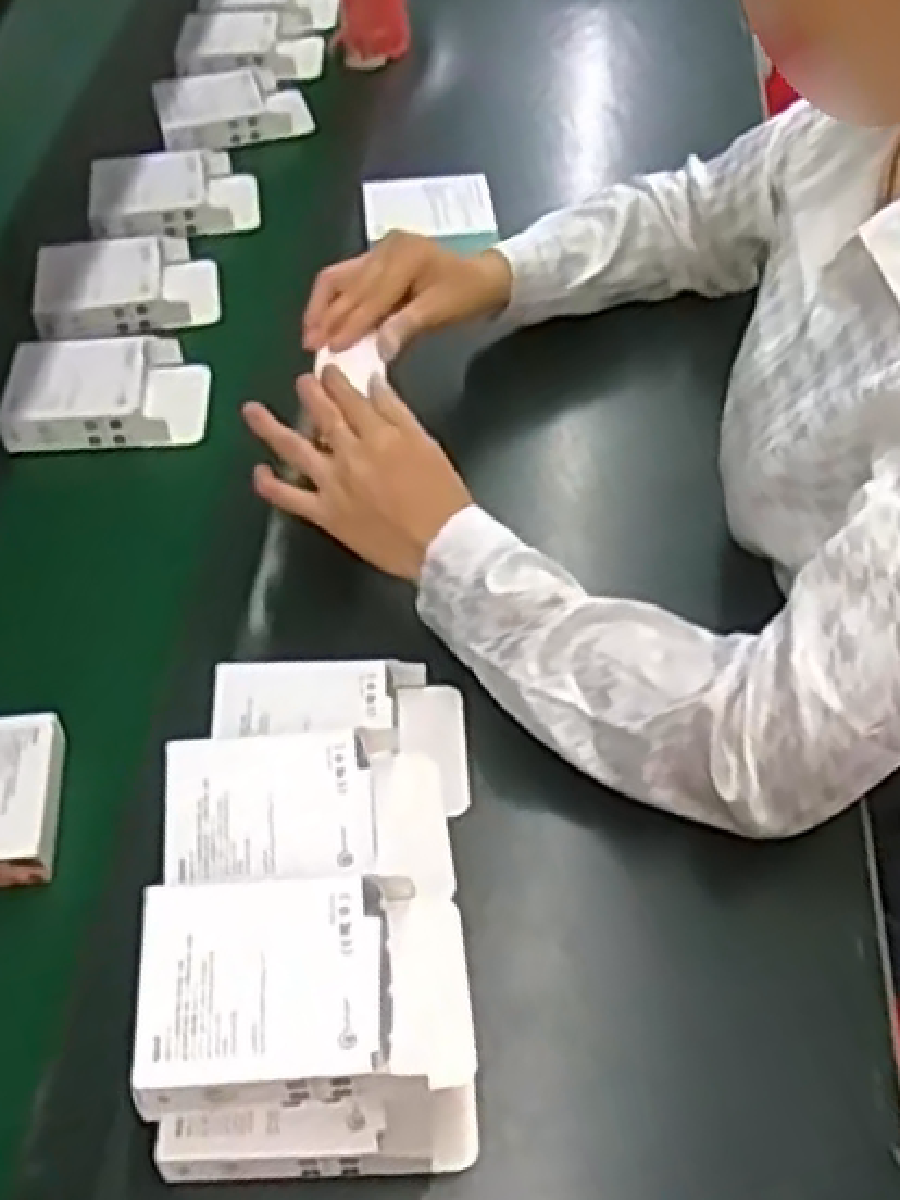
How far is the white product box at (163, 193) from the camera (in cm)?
107.2
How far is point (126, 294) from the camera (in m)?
0.979
